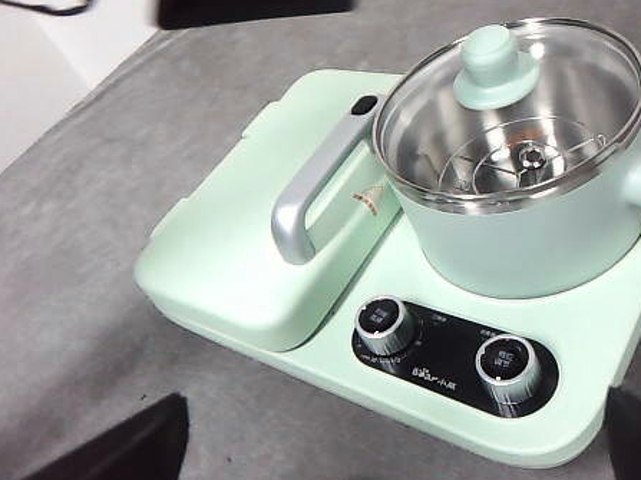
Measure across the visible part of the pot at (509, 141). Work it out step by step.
Physical span ≈ 15.2 cm
Edge pixels: (560, 19), (607, 269)
Span in the image = √((607 − 560)² + (269 − 19)²) = 254 px
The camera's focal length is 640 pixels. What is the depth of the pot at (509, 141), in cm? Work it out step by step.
Distance from the camera = focal length × physical span / span in the image = 640 × 15.2 / 254 = 38.3 cm
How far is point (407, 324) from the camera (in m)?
0.39
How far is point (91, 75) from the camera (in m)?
1.45
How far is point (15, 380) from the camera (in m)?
0.58
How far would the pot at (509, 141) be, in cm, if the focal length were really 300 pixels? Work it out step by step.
Distance from the camera = focal length × physical span / span in the image = 300 × 15.2 / 254 = 18.0 cm
